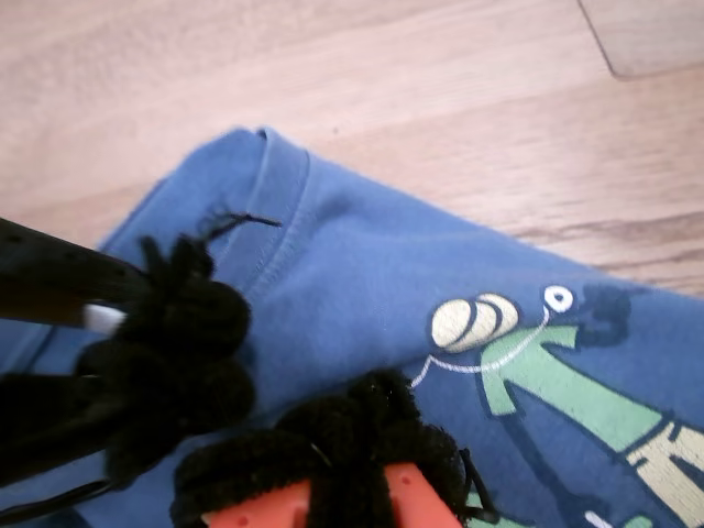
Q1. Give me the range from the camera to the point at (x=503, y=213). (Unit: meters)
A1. 0.157 m

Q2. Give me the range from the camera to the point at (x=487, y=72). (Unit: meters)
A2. 0.181 m

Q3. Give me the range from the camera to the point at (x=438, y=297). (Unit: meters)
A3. 0.129 m

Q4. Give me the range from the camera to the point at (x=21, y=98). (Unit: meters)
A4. 0.264 m

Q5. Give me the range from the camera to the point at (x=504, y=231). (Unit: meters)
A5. 0.154 m

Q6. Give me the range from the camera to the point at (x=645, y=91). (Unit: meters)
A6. 0.160 m

